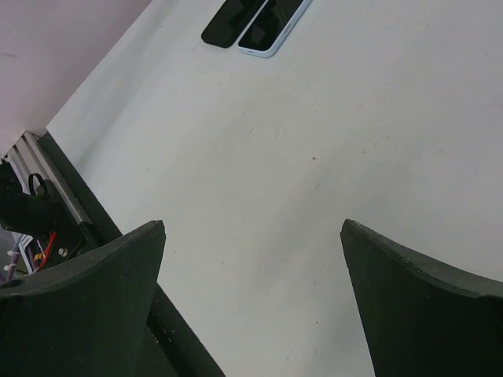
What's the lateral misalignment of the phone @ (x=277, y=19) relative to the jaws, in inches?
right 1.4 inches
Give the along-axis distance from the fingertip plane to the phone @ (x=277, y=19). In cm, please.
42.7 centimeters
